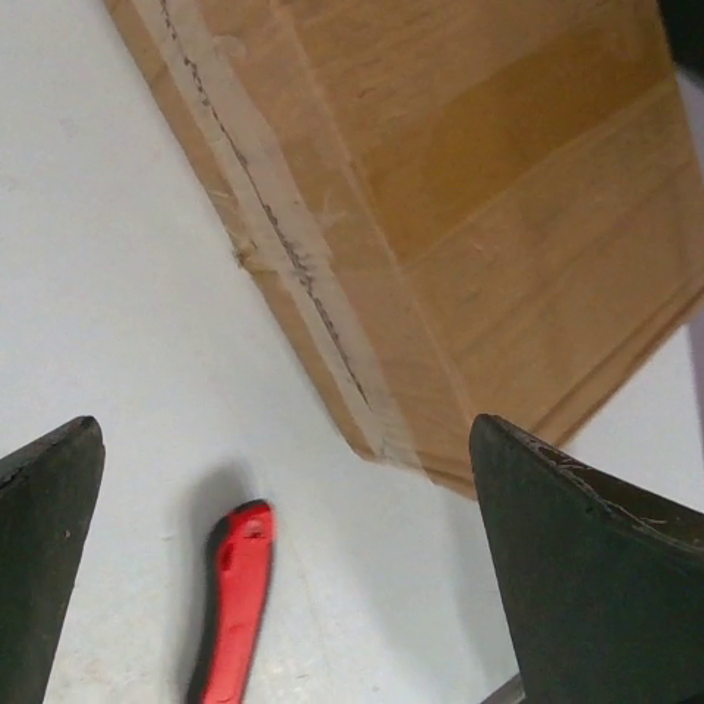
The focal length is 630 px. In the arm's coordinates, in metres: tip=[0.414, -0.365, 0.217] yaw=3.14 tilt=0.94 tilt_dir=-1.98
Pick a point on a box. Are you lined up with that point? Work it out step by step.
Box: pixel (439, 145)
Spot straight below the gripper: (101, 370)
Gap right in the picture ≈ 0.107 m
Gap up in the picture ≈ 0.096 m
Picture right, in the arm's axes = (cos(yaw), sin(yaw)) = (cos(3.14), sin(3.14)) = (-1.000, 0.002)
Picture up, in the arm's axes = (-sin(yaw), cos(yaw)) = (-0.002, -1.000)
Move = gap right × picture right + gap up × picture up = 0.107 × (-1.000, 0.002) + 0.096 × (-0.002, -1.000) = (-0.107, -0.096) m
Goal = tip + move = (0.414, -0.365) + (-0.107, -0.096) = (0.307, -0.461) m
Distance to move = √((-0.107)² + (-0.096)²) = 0.144 m
Lined up (within 0.02 m)? 0.144 ≥ 0.02, so no
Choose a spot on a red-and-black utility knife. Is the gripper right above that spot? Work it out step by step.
Red-and-black utility knife: pixel (241, 539)
Spot straight below the gripper: (101, 370)
Gap right in the picture ≈ 0.070 m
Gap up in the picture ≈ -0.095 m
Picture right, in the arm's axes = (cos(yaw), sin(yaw)) = (cos(3.14), sin(3.14)) = (-1.000, 0.002)
Picture up, in the arm's axes = (-sin(yaw), cos(yaw)) = (-0.002, -1.000)
Move = gap right × picture right + gap up × picture up = 0.070 × (-1.000, 0.002) + (-0.095) × (-0.002, -1.000) = (-0.070, 0.095) m
Goal = tip + move = (0.414, -0.365) + (-0.070, 0.095) = (0.344, -0.270) m
Distance to move = √((-0.070)² + 0.095²) = 0.118 m
Lined up (within 0.02 m)? 0.118 ≥ 0.02, so no
